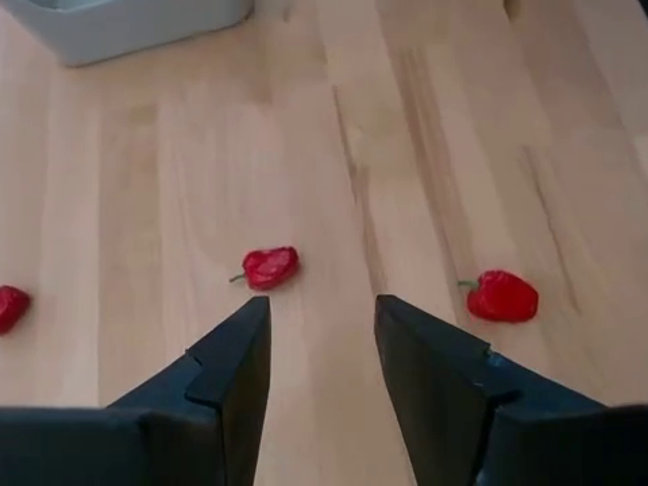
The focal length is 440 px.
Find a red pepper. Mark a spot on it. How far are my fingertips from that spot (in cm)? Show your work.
Where the fingertips would meet: at (322, 324), depth ≈ 11.0 cm
Red pepper: at (501, 297), depth ≈ 24.9 cm
Ahead = object depth − fingertip depth = 24.9 − 11.0 = 13.9 cm
Right of the fingertips ≈ 11.6 cm
Down from the fingertips ≈ 0.9 cm
Total distance = √(ahead² + right² + down²) = √(13.9² + 11.6² + 0.9²) = 18.1 cm
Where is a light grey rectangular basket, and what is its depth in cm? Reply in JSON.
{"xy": [93, 31], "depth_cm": 33.8}
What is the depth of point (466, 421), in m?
0.065
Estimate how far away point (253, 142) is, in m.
0.326
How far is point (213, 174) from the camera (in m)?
0.321
